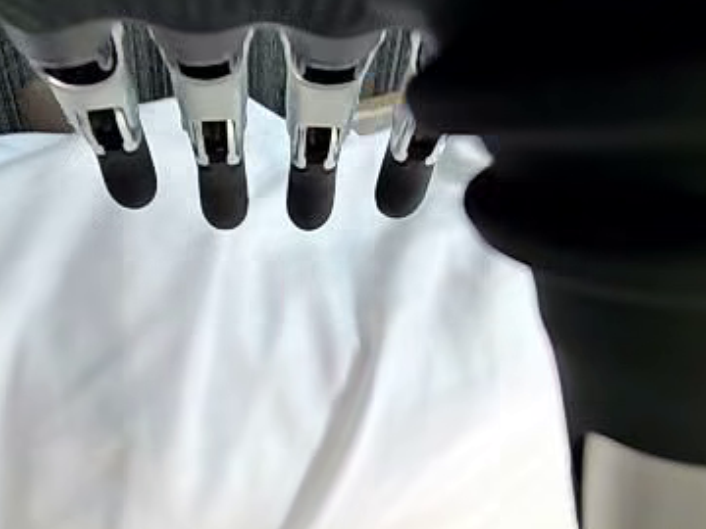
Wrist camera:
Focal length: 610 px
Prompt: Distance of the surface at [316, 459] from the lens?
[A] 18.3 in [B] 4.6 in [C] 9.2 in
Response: [C]

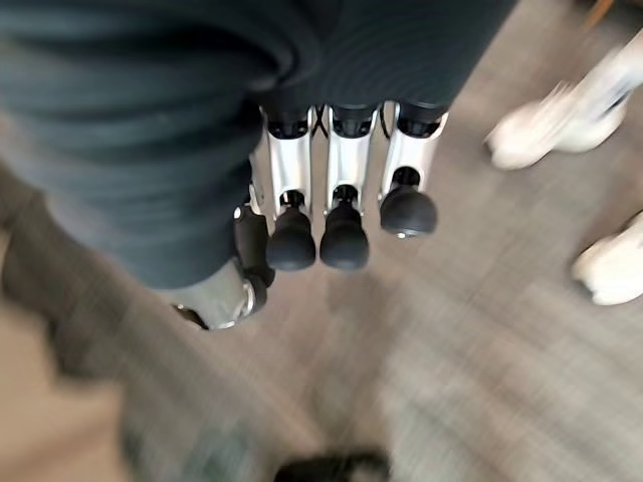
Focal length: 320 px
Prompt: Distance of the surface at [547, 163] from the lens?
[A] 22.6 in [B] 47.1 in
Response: [A]

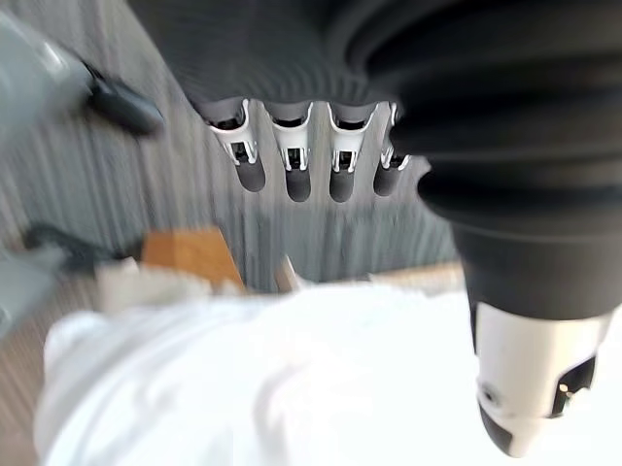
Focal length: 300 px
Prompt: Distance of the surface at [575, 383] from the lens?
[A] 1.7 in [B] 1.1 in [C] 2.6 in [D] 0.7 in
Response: [C]

